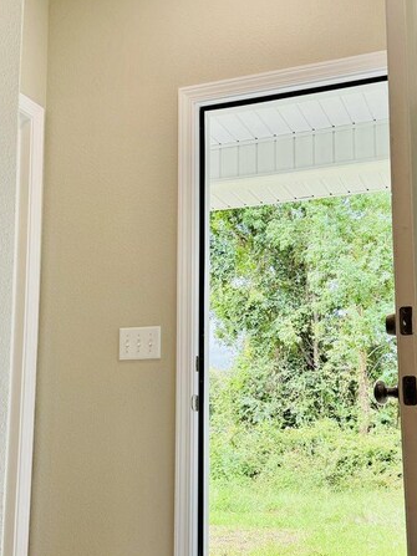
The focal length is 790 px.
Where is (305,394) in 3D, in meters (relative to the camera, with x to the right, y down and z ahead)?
(0.86, 1.04, 7.00)

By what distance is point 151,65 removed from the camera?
2.92 metres

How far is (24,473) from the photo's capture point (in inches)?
107

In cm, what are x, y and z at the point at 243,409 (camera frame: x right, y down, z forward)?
(31, 119, 709)

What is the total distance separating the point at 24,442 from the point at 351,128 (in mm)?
2935

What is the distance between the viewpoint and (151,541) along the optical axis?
8.41 feet

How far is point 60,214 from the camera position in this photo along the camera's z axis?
2942 mm

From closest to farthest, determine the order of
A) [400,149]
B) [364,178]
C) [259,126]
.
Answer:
[400,149] < [259,126] < [364,178]

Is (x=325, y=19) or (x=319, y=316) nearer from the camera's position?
(x=325, y=19)

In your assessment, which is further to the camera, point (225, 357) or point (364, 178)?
point (225, 357)

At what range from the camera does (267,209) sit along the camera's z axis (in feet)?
24.9

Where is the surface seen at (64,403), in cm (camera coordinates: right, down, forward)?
(-51, 45, 279)

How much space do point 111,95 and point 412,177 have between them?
1724 millimetres

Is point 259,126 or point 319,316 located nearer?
point 259,126

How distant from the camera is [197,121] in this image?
111 inches

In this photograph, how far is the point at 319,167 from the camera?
15.5ft

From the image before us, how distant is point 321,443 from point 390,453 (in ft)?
1.89

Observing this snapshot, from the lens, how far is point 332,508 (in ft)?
20.9

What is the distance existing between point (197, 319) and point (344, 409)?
4521 millimetres

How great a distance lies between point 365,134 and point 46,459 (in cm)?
301

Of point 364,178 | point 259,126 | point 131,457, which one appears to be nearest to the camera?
point 131,457

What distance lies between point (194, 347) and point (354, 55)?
1.08 meters

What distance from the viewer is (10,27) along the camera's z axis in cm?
168
